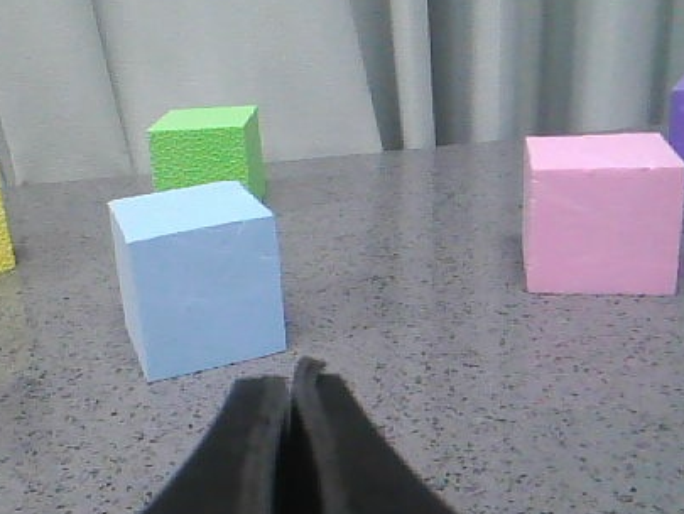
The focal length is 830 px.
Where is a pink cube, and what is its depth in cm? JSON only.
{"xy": [602, 208], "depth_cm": 36.0}
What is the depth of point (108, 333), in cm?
37.7
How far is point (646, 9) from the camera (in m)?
0.649
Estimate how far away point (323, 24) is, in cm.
62.4
